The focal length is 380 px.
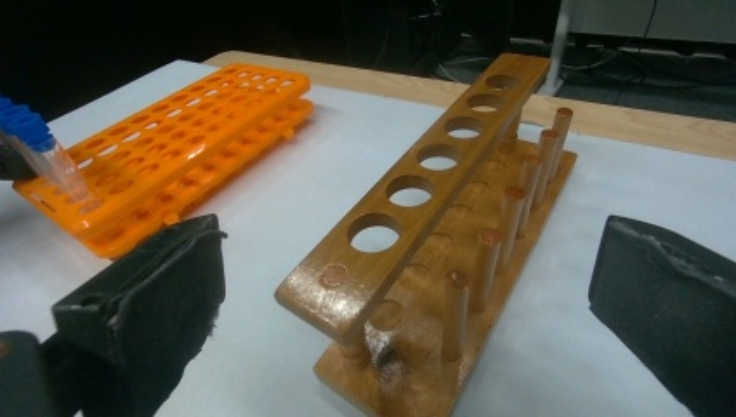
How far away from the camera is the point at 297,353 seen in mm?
215

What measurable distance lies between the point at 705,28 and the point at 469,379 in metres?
1.652

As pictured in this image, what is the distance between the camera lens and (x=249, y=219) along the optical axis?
0.305m

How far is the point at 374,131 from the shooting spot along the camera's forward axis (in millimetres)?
379

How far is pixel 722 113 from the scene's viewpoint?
4.452ft

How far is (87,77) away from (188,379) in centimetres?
113.0

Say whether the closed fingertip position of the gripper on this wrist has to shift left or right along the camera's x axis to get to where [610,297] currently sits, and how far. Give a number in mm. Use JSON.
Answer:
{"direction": "right", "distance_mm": 43}

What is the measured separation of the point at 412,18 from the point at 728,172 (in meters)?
1.561

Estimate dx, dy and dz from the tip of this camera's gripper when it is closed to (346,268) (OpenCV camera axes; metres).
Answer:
(-0.017, 0.017, 0.035)

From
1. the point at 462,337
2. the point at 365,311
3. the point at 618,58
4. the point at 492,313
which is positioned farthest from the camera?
the point at 618,58

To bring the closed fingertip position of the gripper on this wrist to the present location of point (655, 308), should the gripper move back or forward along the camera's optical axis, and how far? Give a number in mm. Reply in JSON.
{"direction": "back", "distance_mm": 42}

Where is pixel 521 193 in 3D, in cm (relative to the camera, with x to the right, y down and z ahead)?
(7.5, -0.7, 18.2)

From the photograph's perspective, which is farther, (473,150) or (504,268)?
(504,268)

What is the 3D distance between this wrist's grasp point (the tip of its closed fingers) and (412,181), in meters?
0.077

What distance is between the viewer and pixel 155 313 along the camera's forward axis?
63 mm

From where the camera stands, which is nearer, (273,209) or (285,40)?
(273,209)

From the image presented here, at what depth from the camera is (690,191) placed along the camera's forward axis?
10.48 inches

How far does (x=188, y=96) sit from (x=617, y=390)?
41.5cm

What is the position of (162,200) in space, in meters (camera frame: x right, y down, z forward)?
(-0.163, -0.006, 0.300)

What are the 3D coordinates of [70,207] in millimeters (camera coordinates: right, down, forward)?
(-209, 0, 264)

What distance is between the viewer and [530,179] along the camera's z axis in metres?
0.202

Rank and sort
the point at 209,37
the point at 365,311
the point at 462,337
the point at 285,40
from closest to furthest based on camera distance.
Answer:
the point at 365,311 < the point at 462,337 < the point at 209,37 < the point at 285,40

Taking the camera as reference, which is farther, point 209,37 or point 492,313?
point 209,37

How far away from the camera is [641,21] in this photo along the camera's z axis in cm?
131.8

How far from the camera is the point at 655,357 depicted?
0.071m

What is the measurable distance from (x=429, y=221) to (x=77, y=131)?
19.87 inches

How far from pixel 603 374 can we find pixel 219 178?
30.1cm
